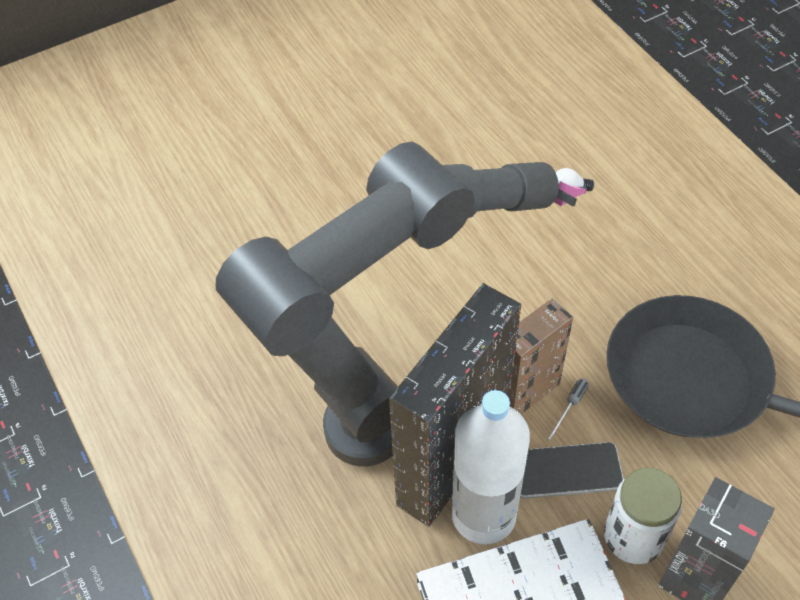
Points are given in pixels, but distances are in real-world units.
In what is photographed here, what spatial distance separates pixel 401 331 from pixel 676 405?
42.1 centimetres

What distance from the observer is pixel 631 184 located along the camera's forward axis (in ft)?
5.77

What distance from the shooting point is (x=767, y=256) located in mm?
1667

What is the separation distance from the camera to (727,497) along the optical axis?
1.22 m

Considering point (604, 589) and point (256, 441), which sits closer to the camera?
point (604, 589)

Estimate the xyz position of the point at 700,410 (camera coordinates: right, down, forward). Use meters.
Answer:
(0.433, 0.159, 1.508)

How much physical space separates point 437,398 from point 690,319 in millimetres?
569

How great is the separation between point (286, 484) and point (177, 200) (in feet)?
1.85

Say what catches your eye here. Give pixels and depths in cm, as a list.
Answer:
- box (716,544): 119.5 cm
- jar (643,515): 127.9 cm

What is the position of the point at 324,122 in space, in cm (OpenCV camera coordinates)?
(-13.4, -31.5, 185.8)

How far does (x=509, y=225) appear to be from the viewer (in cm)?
171.5

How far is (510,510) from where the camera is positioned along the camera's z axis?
133.7cm

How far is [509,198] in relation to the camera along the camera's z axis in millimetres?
1308

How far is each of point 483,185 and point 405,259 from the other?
42.2 cm

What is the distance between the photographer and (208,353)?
158.7 centimetres

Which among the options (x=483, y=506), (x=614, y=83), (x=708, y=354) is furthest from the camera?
(x=614, y=83)

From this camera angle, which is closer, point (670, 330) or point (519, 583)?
point (519, 583)

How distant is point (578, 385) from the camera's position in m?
1.52
